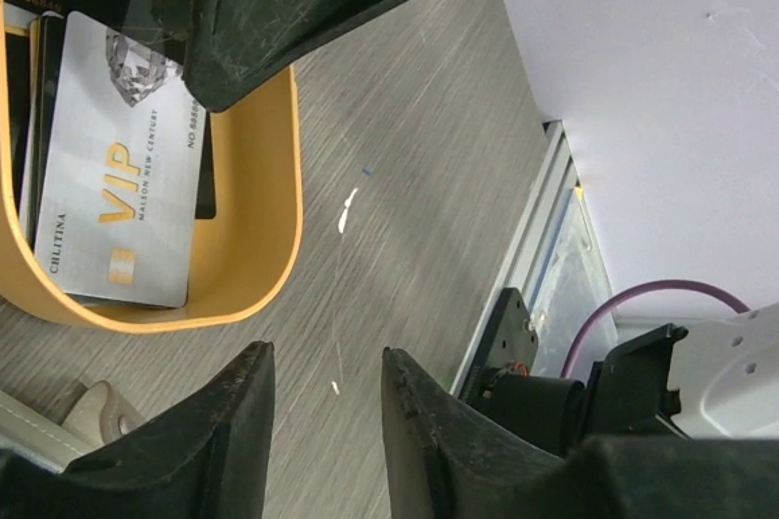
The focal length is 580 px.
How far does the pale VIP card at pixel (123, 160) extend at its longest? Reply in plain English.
The longest side of the pale VIP card at pixel (123, 160) is approximately 8.5 centimeters.
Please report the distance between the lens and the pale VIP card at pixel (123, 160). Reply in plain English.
The pale VIP card at pixel (123, 160) appears at a camera distance of 18.7 centimeters.
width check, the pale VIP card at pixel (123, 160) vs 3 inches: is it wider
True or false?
false
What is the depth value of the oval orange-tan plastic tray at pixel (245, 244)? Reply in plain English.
The oval orange-tan plastic tray at pixel (245, 244) has a depth from the camera of 21.5 centimeters.
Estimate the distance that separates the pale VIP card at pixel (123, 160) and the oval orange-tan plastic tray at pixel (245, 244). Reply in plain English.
A string stretched from the pale VIP card at pixel (123, 160) to the oval orange-tan plastic tray at pixel (245, 244) would measure 5.2 centimeters.
